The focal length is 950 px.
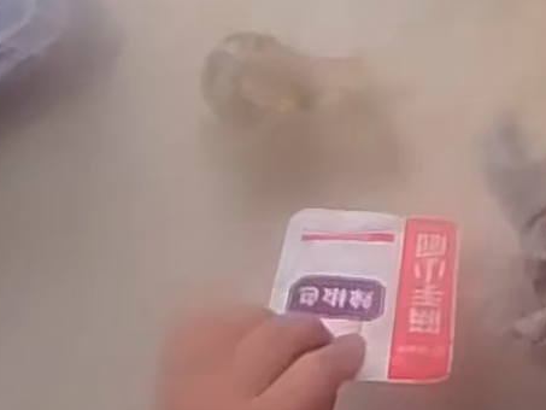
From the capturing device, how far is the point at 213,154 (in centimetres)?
54.7

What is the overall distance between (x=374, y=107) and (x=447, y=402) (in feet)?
0.573

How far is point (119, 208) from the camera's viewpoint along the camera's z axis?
1.892 ft

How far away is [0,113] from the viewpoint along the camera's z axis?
596 millimetres

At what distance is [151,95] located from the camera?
1.855 feet

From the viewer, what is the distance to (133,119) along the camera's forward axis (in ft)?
1.864

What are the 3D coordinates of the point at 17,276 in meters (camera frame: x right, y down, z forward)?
(-0.152, 0.044, 0.608)

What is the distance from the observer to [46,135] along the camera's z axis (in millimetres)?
589

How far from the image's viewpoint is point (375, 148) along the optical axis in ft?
1.784

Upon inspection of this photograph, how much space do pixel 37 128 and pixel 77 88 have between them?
0.035m

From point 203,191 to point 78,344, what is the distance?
4.93 inches

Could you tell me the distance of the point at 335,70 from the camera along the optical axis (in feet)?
1.772

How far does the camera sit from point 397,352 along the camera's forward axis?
17.51 inches

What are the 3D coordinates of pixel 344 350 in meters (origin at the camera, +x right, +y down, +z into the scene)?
(0.033, 0.066, 0.429)

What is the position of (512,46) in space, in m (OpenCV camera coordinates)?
(0.139, -0.092, 0.535)
